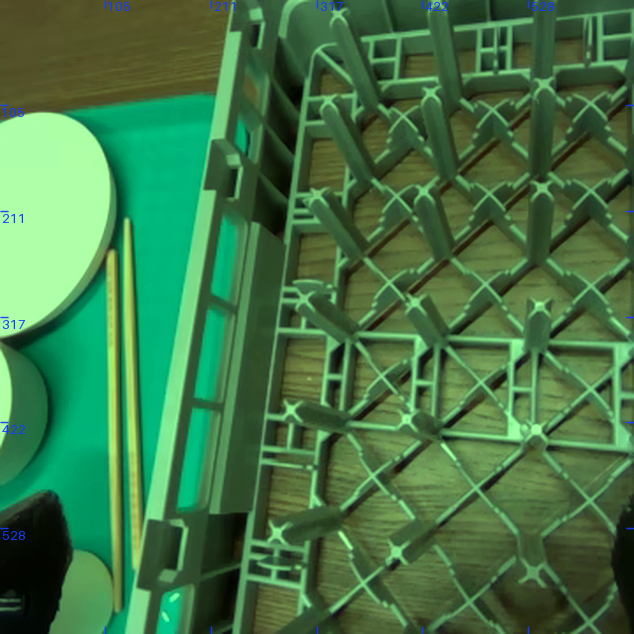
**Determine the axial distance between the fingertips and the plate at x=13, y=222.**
36.2 cm

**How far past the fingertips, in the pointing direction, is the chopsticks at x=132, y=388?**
24.9 cm

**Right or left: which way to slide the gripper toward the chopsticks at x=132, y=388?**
left

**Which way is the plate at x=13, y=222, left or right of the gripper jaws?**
left

